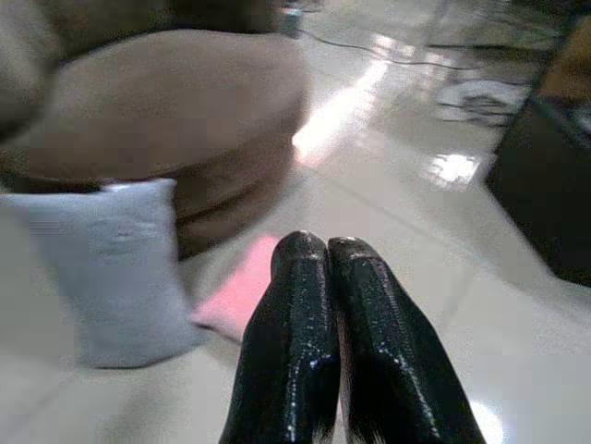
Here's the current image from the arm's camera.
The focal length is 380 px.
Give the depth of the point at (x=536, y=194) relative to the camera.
Approximately 93.1 cm.
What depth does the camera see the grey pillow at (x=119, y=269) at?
Maybe 61.0 cm.
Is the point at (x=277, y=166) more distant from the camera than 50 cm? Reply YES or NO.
YES
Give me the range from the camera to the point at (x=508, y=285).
The depth is 88.8 cm.
